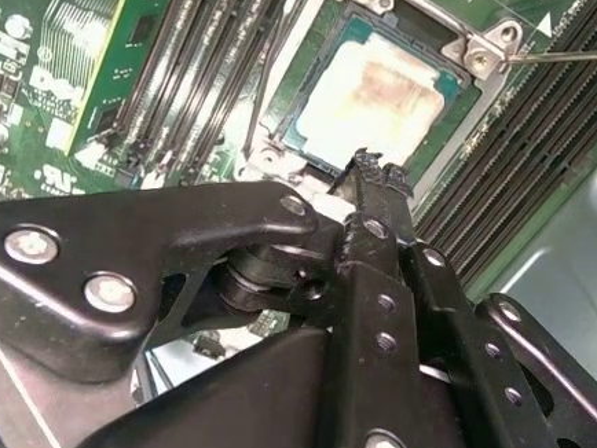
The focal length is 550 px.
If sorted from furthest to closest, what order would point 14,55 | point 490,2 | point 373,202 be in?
point 14,55 → point 490,2 → point 373,202

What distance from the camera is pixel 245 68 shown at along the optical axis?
7.67 inches

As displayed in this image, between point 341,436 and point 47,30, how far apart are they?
185 mm

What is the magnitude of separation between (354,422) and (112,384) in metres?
0.031

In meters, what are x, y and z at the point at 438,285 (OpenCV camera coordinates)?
(0.030, 0.013, 0.114)

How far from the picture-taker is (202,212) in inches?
3.83

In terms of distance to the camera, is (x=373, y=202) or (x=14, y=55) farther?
(x=14, y=55)

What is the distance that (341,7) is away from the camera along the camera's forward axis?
0.182 m

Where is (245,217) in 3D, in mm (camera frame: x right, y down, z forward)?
(-10, -1, 102)

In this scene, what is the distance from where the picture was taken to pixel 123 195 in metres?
0.090

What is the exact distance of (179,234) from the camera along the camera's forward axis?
88mm

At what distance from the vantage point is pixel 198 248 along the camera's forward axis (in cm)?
9.2

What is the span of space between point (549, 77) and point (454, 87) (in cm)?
3.5

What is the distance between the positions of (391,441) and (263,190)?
0.205 feet

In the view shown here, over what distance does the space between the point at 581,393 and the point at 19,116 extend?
0.207 metres

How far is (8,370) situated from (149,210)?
3.2 centimetres

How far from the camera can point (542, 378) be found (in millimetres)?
103

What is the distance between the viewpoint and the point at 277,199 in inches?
4.46

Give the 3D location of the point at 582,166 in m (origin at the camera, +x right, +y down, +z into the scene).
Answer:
(0.111, -0.022, 0.207)

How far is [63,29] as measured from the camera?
0.193 m

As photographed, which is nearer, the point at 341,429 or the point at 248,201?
the point at 341,429

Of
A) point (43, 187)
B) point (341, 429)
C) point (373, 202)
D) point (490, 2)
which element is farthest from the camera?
point (43, 187)

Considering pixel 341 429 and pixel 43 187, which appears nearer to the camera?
pixel 341 429
